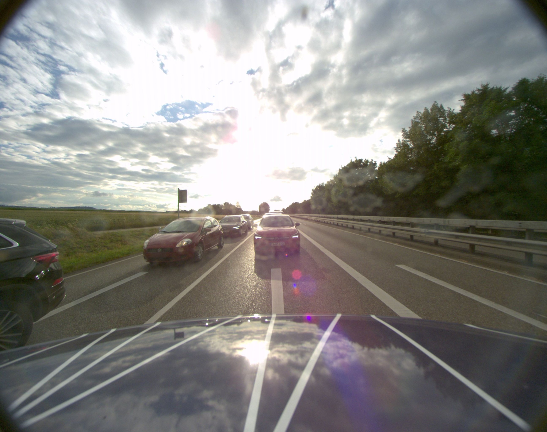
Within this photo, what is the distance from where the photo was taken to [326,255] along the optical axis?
7305mm

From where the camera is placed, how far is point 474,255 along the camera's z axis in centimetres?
658

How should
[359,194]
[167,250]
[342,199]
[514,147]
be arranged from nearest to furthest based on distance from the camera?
[167,250], [514,147], [359,194], [342,199]

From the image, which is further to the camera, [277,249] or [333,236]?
[333,236]

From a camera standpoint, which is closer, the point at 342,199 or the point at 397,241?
the point at 397,241

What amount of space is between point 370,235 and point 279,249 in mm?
7893

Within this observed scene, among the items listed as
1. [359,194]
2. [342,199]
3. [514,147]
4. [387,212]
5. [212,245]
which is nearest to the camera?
[212,245]

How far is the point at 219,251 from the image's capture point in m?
8.51

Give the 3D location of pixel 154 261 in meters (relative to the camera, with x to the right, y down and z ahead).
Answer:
(-3.38, 1.21, 5.40)

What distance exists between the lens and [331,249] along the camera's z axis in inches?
330

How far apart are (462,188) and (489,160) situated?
12.3ft

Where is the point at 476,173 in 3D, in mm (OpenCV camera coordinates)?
(15305, -3420, 14569)

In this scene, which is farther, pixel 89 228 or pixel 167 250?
pixel 89 228

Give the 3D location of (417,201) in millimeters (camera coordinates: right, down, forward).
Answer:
(18068, -2150, 24229)

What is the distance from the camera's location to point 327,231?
52.2ft

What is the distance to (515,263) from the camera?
607 centimetres

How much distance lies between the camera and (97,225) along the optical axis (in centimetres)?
1651

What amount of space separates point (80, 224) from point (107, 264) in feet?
41.4

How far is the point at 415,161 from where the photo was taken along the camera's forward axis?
71.1 feet

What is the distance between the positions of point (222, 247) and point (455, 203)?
884 inches

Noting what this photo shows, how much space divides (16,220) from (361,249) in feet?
76.3

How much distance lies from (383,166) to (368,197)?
43.1 ft

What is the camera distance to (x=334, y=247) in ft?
28.9
